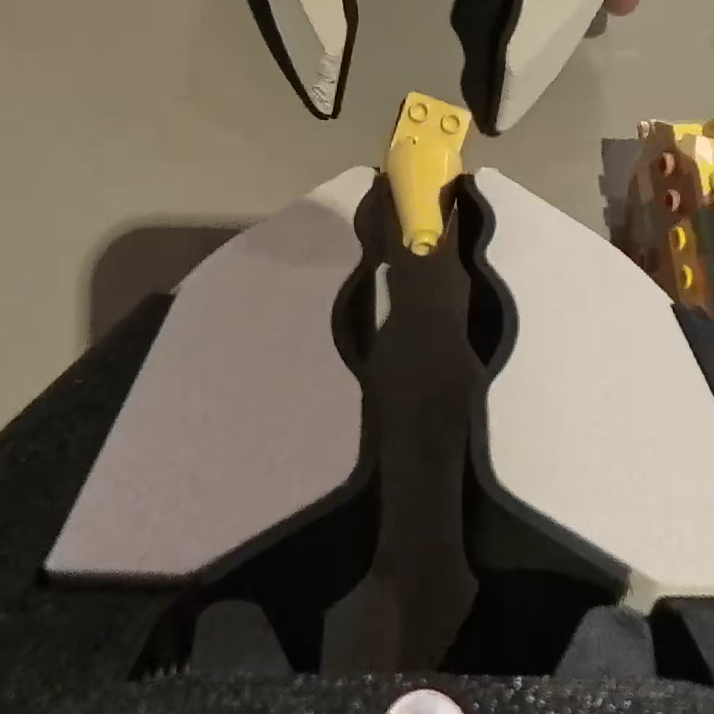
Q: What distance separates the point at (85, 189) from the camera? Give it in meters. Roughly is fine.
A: 0.16 m or so.
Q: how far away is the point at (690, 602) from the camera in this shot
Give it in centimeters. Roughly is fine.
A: The camera is 7 cm from the point at (690, 602).
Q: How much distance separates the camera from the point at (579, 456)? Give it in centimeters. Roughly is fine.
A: I'd say 8 cm.
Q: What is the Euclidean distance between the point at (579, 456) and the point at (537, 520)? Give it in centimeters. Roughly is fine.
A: My estimate is 1 cm.
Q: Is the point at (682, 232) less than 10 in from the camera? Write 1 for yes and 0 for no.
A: 1
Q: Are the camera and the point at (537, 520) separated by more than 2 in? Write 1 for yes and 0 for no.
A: 1
